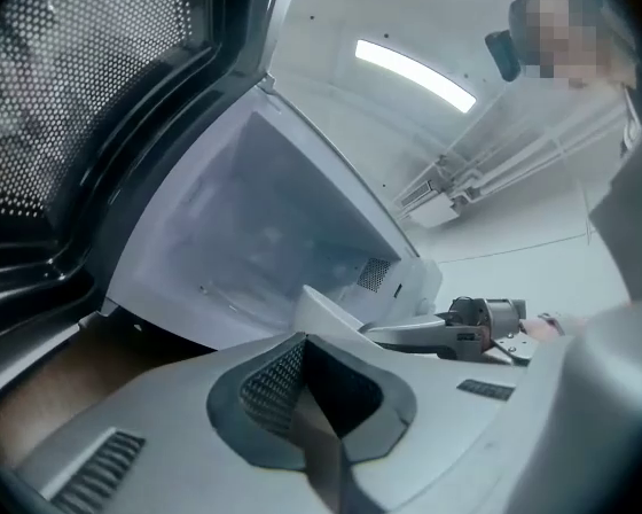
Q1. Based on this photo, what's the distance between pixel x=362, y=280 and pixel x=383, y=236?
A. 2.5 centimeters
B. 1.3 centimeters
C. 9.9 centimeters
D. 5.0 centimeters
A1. C

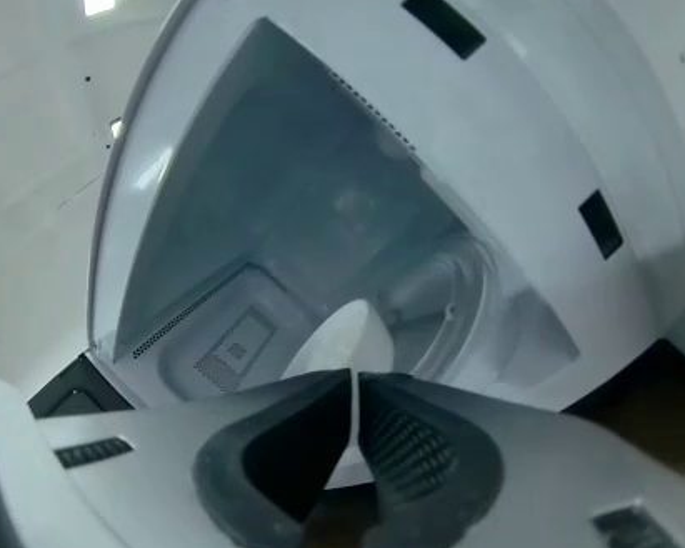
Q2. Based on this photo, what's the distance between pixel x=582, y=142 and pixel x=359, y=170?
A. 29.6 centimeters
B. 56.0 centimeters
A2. A

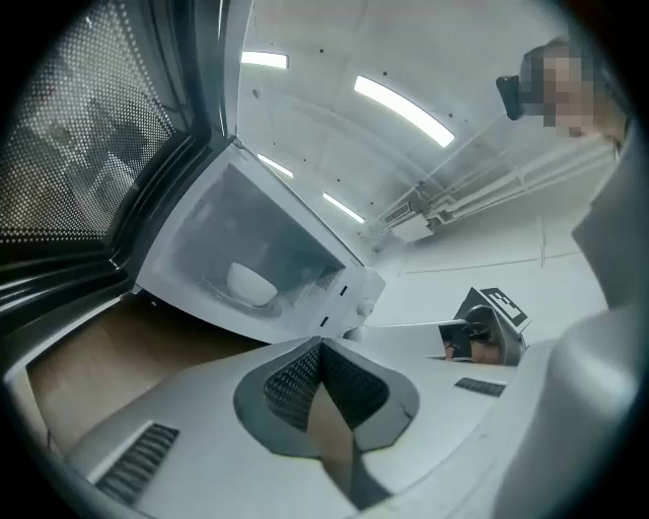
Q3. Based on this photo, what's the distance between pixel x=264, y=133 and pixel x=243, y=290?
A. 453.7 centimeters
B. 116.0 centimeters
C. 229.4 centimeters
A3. A

